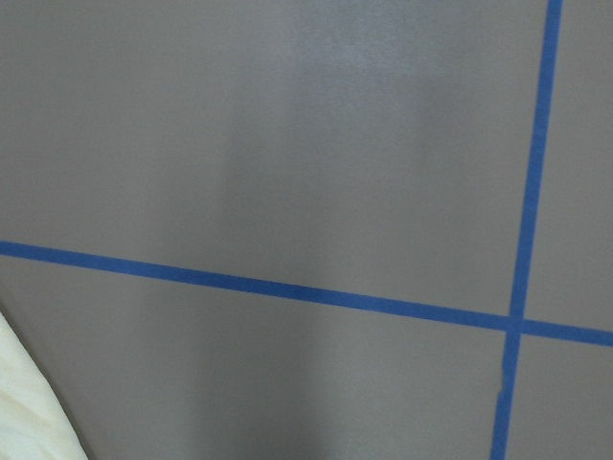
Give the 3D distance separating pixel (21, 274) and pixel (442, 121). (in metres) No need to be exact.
0.31
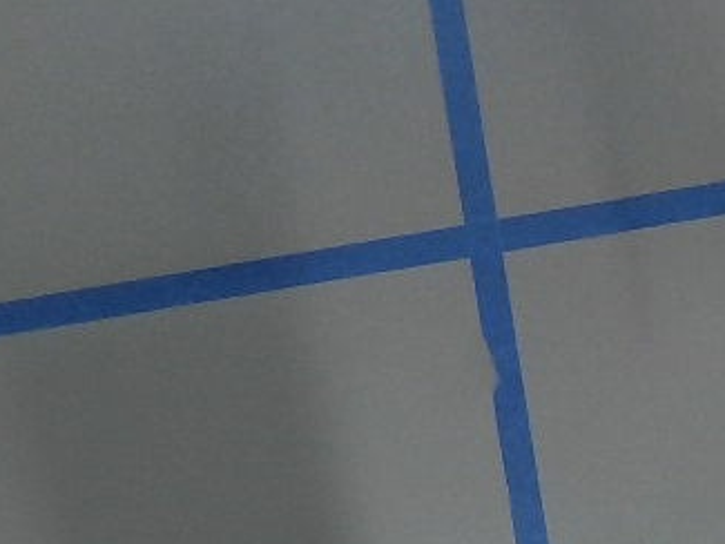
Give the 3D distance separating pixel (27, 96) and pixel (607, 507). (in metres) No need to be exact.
0.21
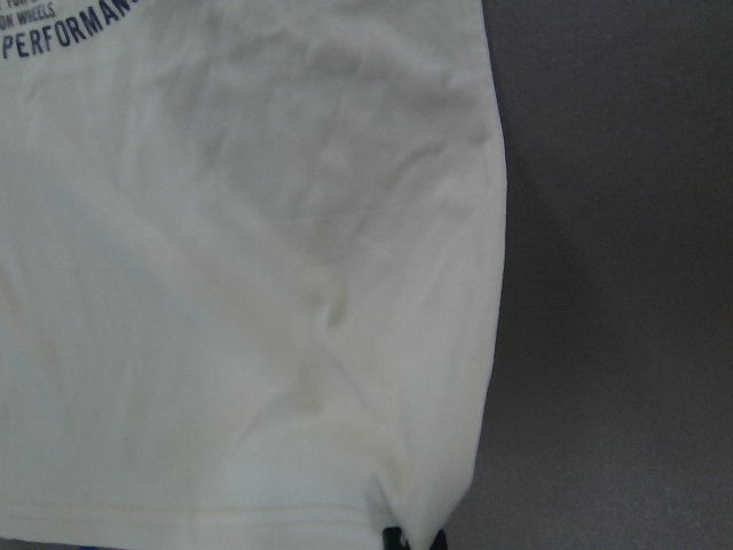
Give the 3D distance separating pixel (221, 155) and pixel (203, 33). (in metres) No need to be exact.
0.05
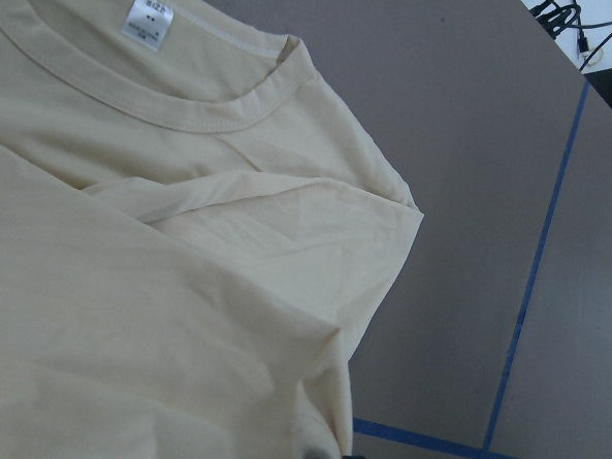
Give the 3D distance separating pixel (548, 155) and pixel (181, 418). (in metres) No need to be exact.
0.42
